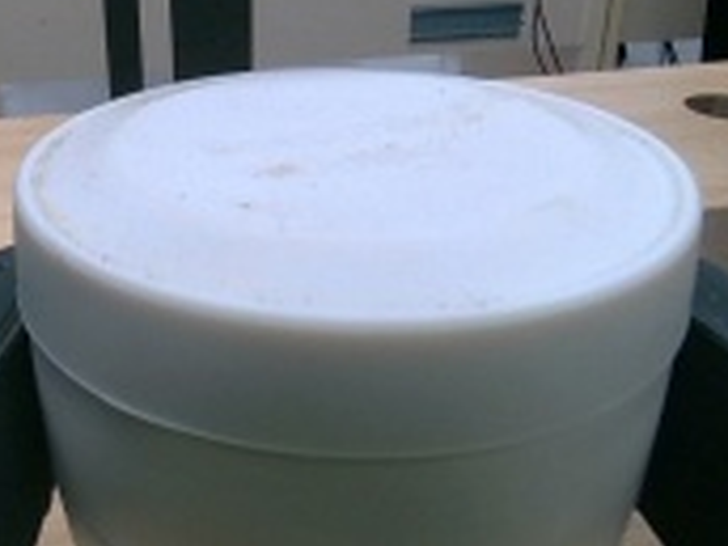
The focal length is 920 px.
Measured point to point, point x=82, y=273 and the white-lidded jar at x=357, y=370 are 20 millimeters apart.
Of point x=586, y=35 and the white-lidded jar at x=357, y=370, nearest the camera position is the white-lidded jar at x=357, y=370.
In the real scene, point x=14, y=99 and point x=154, y=510 are separated by 1471 millimeters, point to point.
The range from the camera to point x=353, y=146 is 83 millimeters.
The z-distance from the camera to point x=82, y=273 is 62 millimeters.
Along the camera's viewing axis, point x=154, y=510 is 67 millimeters out.
Of point x=14, y=99 and point x=86, y=378, the lower depth value goes to point x=86, y=378.
The real-world distance between point x=86, y=378 and point x=353, y=146 is approximately 32 millimeters.
